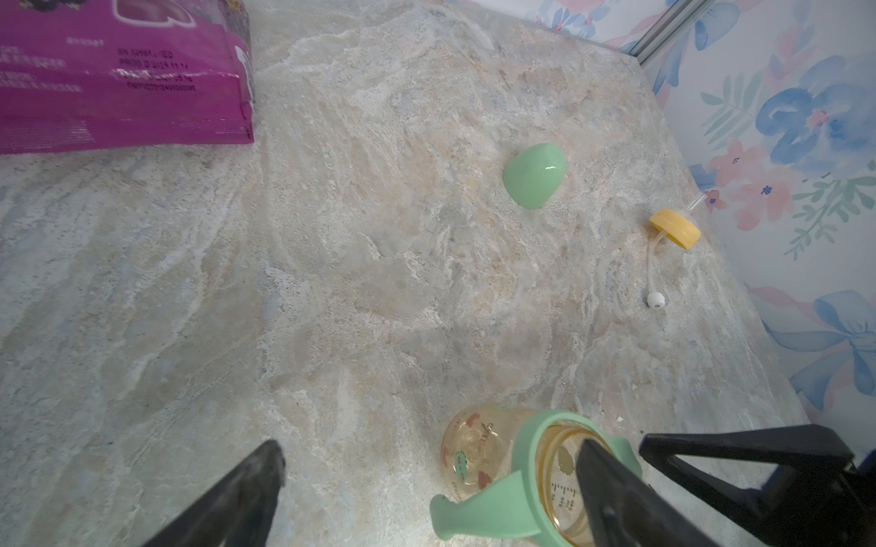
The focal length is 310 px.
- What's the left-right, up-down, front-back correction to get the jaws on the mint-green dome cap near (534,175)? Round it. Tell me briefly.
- About 4 in right, 1 in up and 11 in forward.
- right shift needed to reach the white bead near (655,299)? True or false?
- true
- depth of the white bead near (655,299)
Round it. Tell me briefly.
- Around 15 in.
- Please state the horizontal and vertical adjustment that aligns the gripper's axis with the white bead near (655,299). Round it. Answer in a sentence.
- The sideways and vertical offset from the gripper's axis to the white bead near (655,299) is 11 in right and 4 in down.
